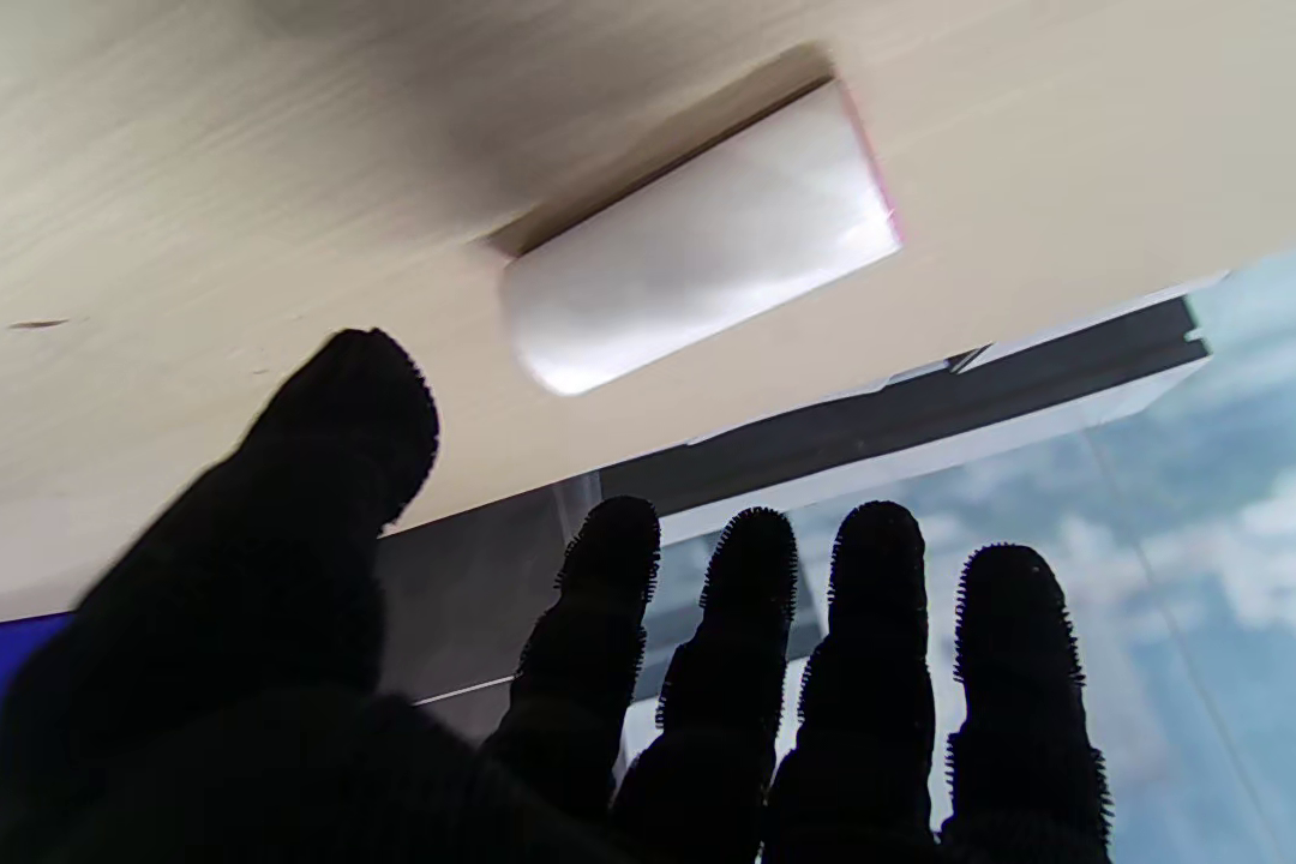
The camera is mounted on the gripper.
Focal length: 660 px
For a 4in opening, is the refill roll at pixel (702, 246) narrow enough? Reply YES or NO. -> YES
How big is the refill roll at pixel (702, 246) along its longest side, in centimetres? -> 10.1cm
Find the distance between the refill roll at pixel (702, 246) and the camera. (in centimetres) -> 16.1cm
